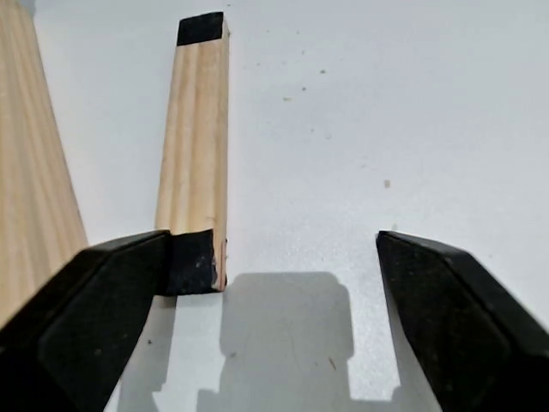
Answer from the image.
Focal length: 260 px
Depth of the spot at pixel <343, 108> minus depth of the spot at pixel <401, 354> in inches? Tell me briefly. Roughly 1.3 inches.
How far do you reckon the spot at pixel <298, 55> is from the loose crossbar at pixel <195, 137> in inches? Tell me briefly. approx 2.7 inches
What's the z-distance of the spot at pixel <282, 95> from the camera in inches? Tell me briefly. The camera is 4.8 inches from the spot at pixel <282, 95>.
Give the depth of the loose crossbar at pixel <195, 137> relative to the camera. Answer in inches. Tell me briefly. Roughly 4.3 inches.
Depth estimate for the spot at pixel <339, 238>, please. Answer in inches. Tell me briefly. Roughly 3.8 inches from the viewpoint.
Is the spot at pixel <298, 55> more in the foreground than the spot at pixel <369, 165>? No.
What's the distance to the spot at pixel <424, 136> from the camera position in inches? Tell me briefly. Roughly 4.2 inches.
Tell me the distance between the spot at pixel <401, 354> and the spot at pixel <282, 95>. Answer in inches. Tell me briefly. About 4.5 inches, straight-line.
